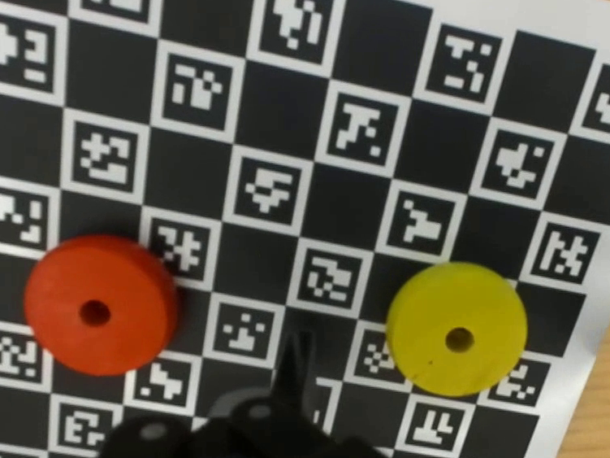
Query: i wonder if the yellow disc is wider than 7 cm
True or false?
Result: False.
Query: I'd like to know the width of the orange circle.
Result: Approximately 3.6 cm.
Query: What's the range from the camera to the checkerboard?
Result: Somewhere near 14.5 cm.
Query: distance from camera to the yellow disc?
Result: Roughly 15.4 cm from the viewpoint.
